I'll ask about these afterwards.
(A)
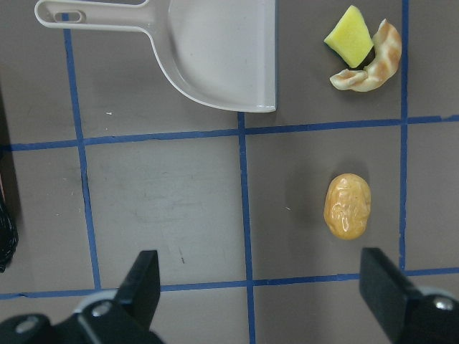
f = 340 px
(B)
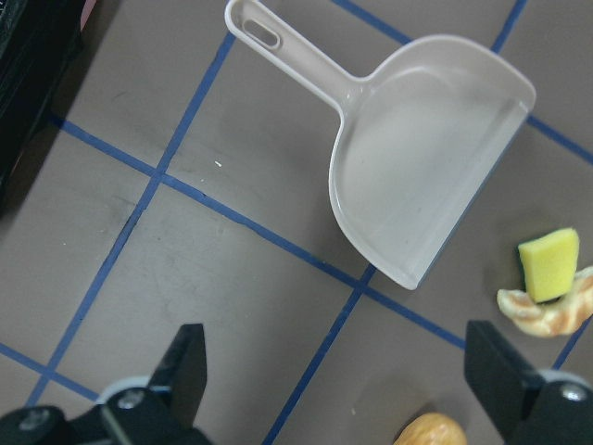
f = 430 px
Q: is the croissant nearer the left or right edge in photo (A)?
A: right
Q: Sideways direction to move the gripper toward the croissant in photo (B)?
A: right
